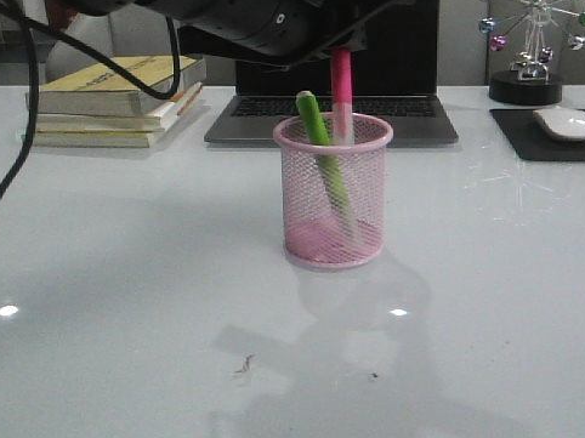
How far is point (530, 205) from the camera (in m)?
0.565
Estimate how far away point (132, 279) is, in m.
0.446
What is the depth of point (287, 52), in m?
0.884
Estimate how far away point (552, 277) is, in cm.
44.6
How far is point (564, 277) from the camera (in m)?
0.446
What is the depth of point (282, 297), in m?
0.425
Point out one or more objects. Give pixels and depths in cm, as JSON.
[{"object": "black mouse pad", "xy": [530, 135], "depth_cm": 73.8}, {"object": "white computer mouse", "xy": [564, 124], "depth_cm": 70.6}, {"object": "ferris wheel desk toy", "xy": [518, 33], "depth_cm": 112.0}]
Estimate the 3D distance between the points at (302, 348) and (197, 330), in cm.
7.2
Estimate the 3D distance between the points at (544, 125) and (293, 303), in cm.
44.0
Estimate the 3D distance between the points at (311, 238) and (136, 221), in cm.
18.5
